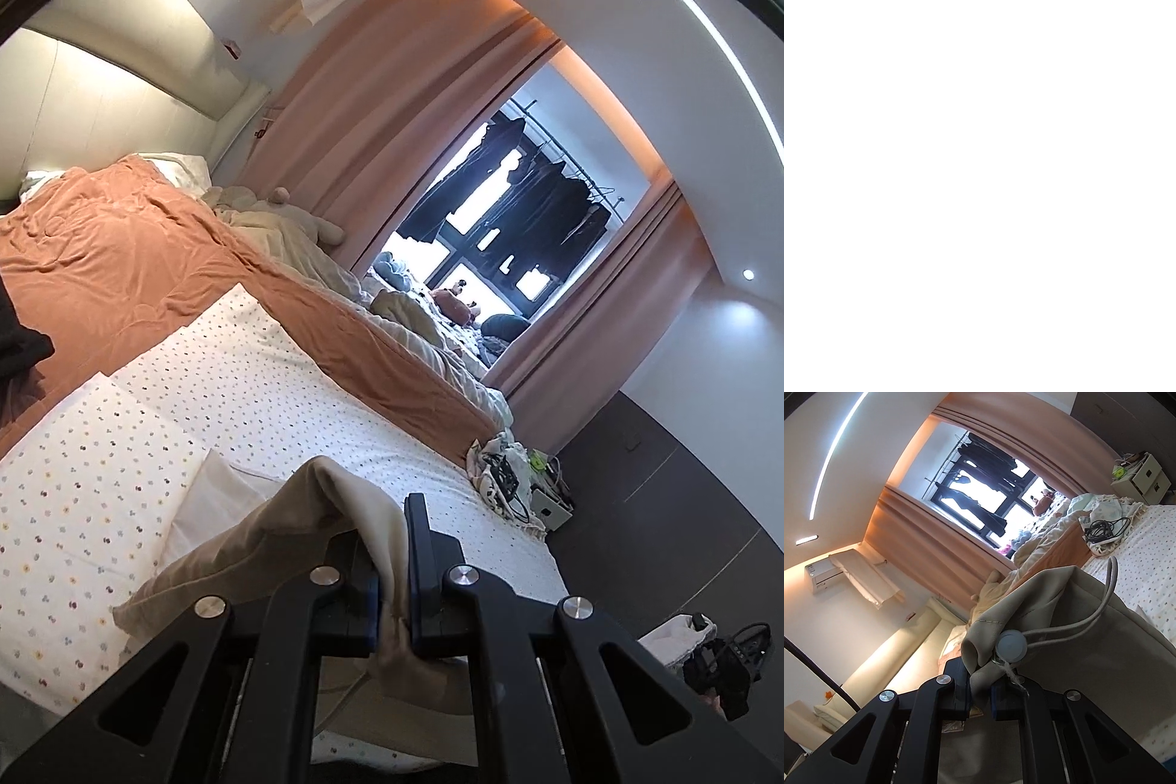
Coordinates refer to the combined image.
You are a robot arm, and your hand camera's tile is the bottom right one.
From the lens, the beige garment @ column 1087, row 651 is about 10.6 cm away.
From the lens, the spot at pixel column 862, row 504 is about 137.4 cm away.
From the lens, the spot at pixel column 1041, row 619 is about 8.9 cm away.
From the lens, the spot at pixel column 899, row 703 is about 6.5 cm away.
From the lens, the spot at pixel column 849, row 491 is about 113.4 cm away.
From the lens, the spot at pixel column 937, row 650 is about 159.2 cm away.
